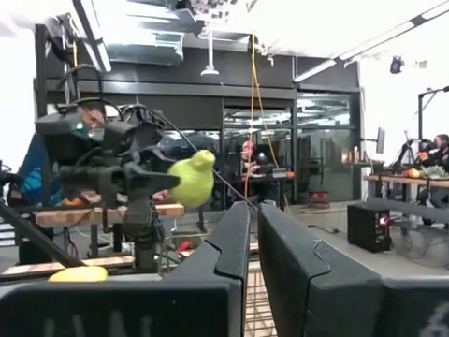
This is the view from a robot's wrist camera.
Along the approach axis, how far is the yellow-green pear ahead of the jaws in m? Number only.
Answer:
0.34
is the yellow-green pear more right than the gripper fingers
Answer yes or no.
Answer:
no
